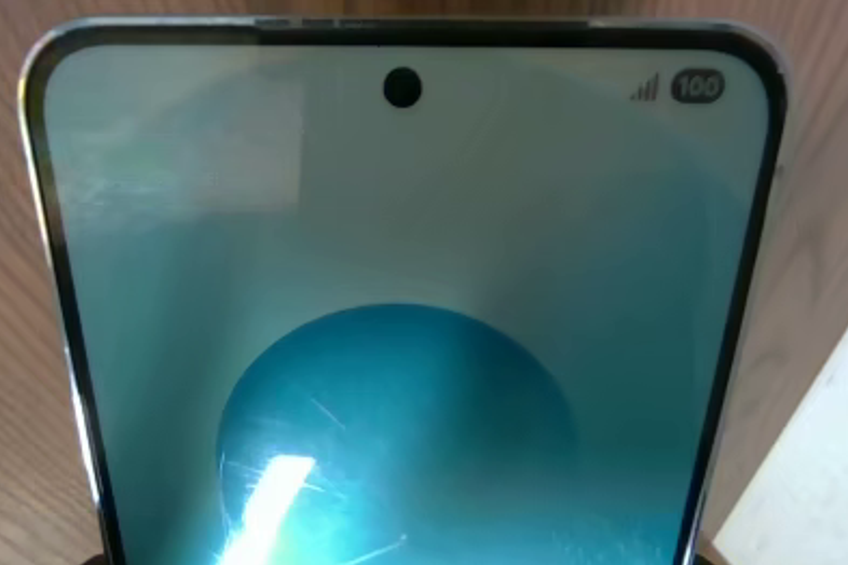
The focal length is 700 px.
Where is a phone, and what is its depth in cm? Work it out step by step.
Pixel: (402, 223)
Edge pixels: (72, 378), (728, 378)
Span in pixels = 728 - 72 = 656 px
True span ~ 7.0 cm
Depth = focal length * true span / span in pixels = 700 * 7.0 / 656 = 7.5 cm
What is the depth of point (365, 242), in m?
0.07
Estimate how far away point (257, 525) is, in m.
0.08
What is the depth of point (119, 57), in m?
0.06
